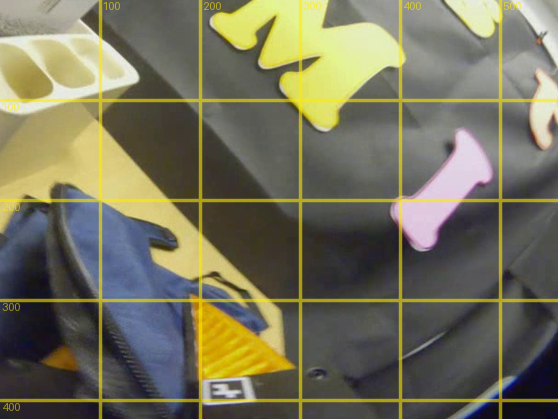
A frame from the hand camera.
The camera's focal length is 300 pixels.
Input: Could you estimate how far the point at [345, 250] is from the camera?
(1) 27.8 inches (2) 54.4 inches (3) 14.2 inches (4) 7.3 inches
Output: 1
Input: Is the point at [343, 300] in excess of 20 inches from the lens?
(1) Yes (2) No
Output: 1
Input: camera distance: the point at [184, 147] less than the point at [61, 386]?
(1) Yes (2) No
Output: 2
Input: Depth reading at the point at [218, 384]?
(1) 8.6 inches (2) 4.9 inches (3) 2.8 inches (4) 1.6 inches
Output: 3
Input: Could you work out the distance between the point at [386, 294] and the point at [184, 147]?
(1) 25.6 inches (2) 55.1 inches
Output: 1
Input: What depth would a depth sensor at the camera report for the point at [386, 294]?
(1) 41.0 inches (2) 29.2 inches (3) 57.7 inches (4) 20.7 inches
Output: 2
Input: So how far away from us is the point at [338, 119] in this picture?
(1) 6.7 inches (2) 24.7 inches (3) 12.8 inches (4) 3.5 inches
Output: 2
